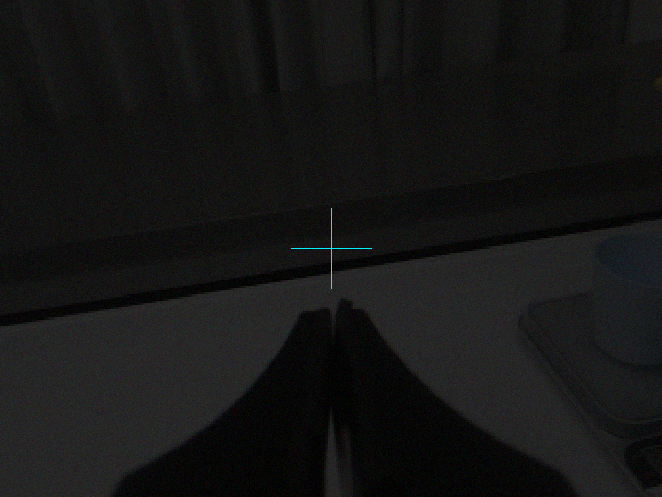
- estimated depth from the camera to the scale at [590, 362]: 41cm
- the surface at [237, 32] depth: 108cm
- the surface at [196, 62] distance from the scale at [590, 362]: 97cm
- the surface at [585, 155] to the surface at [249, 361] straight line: 46cm
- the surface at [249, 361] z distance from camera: 50cm
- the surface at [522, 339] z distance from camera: 49cm
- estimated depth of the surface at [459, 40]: 118cm
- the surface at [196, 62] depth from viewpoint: 110cm
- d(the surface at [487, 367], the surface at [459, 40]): 92cm
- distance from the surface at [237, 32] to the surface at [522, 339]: 88cm
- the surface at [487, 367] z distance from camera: 46cm
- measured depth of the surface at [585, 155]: 62cm
